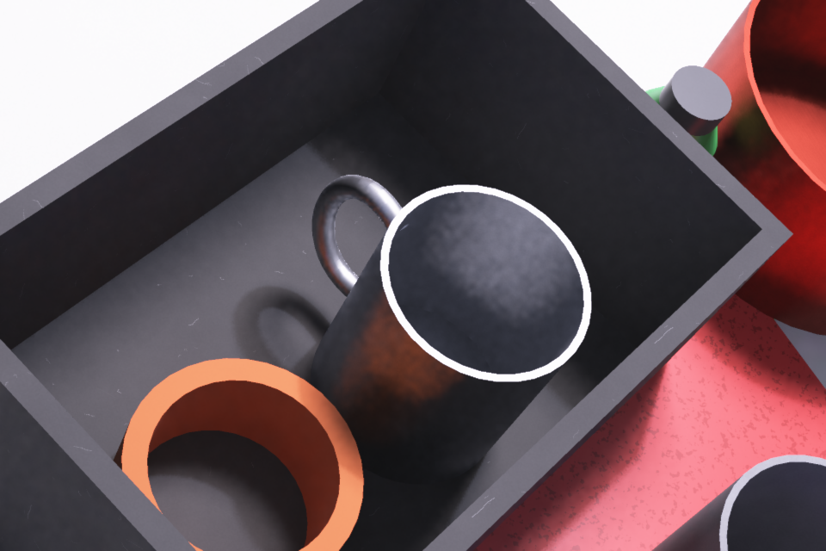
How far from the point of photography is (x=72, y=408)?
70.4 cm

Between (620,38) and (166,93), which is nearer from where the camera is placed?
(166,93)

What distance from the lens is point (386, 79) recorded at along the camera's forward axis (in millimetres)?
827

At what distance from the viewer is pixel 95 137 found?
0.776m

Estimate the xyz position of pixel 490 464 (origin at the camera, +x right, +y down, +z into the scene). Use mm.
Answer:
(34, 83, 754)

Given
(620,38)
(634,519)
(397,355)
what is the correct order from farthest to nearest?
1. (620,38)
2. (634,519)
3. (397,355)

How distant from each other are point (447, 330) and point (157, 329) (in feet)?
0.431

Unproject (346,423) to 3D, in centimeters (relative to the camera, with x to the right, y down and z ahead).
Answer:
(-2.7, 5.9, 68.6)

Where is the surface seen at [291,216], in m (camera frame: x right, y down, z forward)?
(-0.055, -0.027, 0.785)

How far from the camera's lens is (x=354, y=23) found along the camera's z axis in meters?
0.722

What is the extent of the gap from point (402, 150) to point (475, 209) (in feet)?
0.409

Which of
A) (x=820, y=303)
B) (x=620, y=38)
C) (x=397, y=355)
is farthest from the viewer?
(x=620, y=38)

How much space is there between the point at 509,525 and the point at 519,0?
0.226 meters

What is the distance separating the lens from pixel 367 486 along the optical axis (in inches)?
28.72

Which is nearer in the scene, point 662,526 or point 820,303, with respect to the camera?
point 662,526

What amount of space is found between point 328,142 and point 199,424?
0.549 feet

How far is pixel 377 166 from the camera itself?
0.814 meters

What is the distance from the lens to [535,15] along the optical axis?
736 mm

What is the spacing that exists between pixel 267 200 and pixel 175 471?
0.143 metres

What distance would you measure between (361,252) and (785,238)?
192 millimetres

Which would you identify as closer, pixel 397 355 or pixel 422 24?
pixel 397 355

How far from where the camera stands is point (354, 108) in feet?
2.706

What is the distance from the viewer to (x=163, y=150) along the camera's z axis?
26.03 inches
